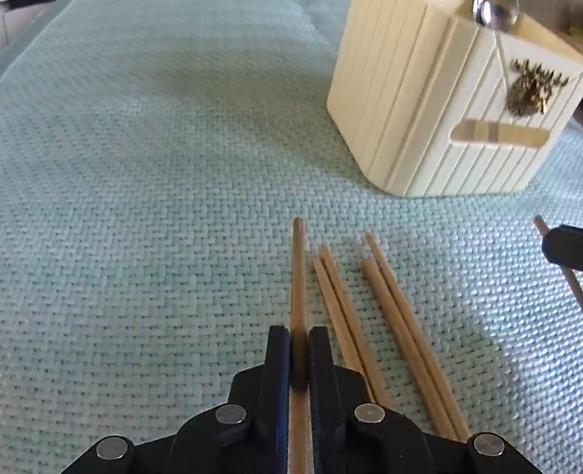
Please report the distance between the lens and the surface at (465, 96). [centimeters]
18.5 cm
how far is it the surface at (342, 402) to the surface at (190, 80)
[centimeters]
30.1 cm
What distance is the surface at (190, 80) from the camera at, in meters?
0.308 m
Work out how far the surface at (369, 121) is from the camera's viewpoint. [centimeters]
23.7 cm
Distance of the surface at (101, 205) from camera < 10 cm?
no
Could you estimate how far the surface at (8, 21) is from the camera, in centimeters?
49.5 cm
